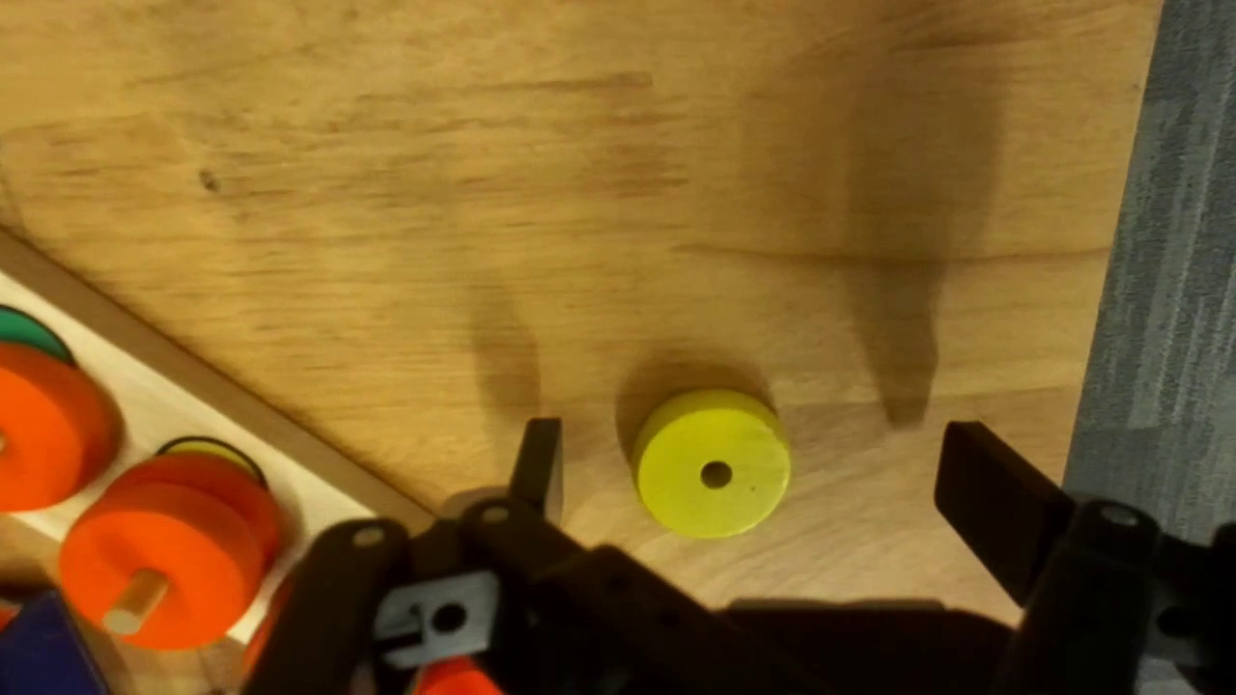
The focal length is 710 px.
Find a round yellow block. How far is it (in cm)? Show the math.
Pixel: (691, 487)
Edges: (633, 463), (790, 463)
Apparent size = 790 − 633 = 157 px
True size ≈ 3.5 cm
Depth = focal length × true size / apparent size = 710 × 3.5 / 157 = 15.8 cm
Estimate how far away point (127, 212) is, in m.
0.145
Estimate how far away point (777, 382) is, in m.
0.165
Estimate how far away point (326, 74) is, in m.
0.134
